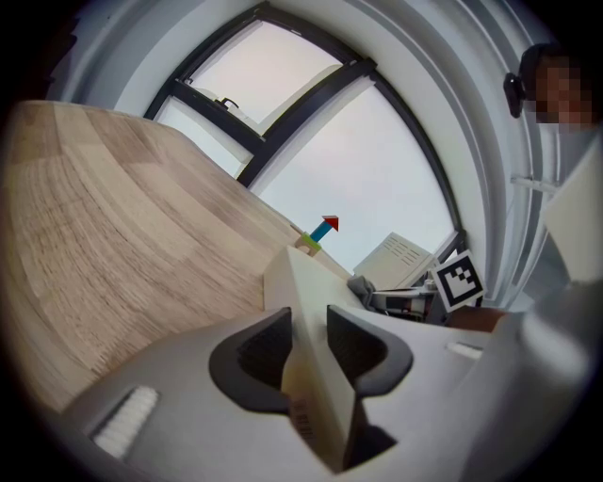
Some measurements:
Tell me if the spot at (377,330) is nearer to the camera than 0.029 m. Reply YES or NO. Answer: NO.
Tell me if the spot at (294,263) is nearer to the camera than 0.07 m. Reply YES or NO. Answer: NO.
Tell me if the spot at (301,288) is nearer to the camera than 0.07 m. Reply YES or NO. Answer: NO.
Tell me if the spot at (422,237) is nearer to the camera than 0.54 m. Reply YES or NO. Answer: NO.
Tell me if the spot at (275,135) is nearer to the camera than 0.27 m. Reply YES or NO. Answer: NO.
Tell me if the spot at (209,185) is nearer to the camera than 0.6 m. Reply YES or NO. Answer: YES.
